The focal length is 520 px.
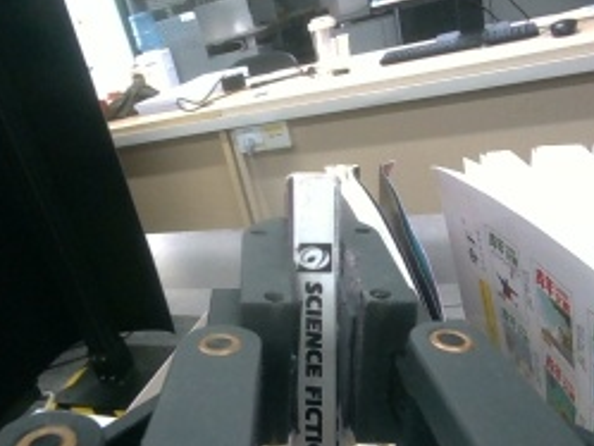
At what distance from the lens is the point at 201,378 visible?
0.206 ft

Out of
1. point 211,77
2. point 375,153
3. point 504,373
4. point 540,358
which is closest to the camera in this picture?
point 504,373

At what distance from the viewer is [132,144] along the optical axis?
66.37 inches

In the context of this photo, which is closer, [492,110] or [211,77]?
[492,110]

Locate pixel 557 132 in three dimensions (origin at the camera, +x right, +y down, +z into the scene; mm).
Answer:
(647, -227, 1343)

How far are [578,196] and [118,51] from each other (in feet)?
15.53

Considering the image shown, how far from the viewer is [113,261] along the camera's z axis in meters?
1.49

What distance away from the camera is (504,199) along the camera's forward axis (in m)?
0.19

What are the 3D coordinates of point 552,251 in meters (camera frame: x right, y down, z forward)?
(0.078, 0.009, 0.164)

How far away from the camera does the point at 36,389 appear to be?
1496mm

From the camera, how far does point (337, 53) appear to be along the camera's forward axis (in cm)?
167.7

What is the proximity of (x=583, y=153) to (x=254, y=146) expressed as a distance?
4.576ft

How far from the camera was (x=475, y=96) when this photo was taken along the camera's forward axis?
1.35m

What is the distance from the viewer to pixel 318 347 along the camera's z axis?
0.294ft

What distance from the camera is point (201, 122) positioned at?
5.205 feet

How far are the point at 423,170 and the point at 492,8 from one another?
0.75 meters

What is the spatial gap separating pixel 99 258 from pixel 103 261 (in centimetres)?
1.5

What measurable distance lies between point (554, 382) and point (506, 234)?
5.5 centimetres

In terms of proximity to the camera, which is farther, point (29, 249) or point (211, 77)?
point (211, 77)

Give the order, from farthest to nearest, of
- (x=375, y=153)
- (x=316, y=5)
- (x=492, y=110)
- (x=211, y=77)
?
(x=316, y=5), (x=211, y=77), (x=375, y=153), (x=492, y=110)

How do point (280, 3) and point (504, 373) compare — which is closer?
point (504, 373)

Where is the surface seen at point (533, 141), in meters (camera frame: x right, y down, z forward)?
(0.598, -0.207, 1.365)

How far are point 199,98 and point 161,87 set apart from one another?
0.42 meters
